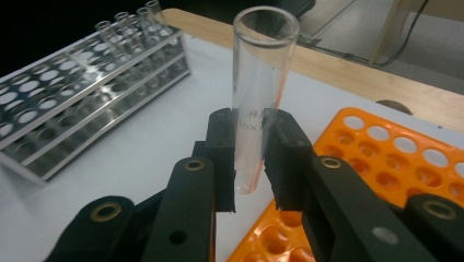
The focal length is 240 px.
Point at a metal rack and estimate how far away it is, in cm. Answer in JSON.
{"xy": [65, 102], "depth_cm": 24.2}
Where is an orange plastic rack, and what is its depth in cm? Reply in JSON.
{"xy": [408, 165], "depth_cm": 19.0}
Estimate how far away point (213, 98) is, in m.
0.334
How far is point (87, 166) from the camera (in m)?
0.276
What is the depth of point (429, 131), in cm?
26.8
